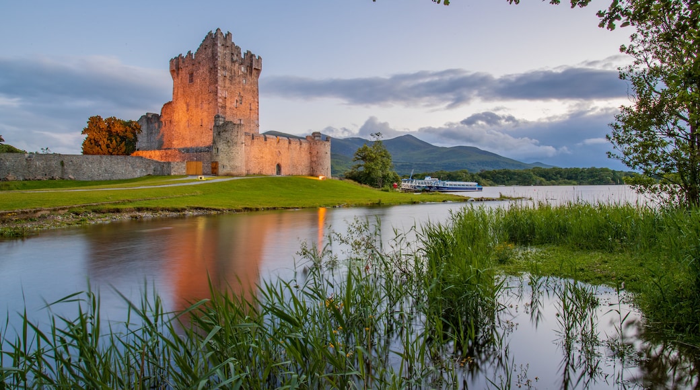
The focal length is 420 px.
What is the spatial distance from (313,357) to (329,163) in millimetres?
55304

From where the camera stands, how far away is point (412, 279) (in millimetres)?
6375

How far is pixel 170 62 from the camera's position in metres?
55.1

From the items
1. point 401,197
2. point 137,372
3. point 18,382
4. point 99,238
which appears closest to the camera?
point 18,382

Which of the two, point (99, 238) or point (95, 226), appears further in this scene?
point (95, 226)

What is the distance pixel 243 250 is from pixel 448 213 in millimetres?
15811

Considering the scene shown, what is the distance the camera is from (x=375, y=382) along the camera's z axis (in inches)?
150

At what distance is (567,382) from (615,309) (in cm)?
225

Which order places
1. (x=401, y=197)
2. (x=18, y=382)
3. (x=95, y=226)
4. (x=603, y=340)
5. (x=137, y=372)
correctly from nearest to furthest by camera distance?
1. (x=18, y=382)
2. (x=137, y=372)
3. (x=603, y=340)
4. (x=95, y=226)
5. (x=401, y=197)

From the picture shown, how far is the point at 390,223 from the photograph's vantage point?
20109 millimetres

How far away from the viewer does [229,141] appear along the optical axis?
1806 inches

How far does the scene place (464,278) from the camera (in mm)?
5746

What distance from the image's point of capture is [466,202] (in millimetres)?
40156

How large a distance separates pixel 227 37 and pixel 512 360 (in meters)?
53.3

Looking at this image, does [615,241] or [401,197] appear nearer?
[615,241]

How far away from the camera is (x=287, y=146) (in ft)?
175

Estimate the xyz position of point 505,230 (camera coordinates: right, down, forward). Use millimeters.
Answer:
(4474, 1019, 12164)

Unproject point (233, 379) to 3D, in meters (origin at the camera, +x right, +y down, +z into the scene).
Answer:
(-0.78, 1.25, 2.85)

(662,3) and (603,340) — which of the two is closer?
(603,340)

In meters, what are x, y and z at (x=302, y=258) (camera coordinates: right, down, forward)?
(-1.23, 1.65, 10.95)

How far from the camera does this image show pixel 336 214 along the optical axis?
2622 cm

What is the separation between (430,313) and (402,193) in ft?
148

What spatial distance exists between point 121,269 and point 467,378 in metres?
8.89
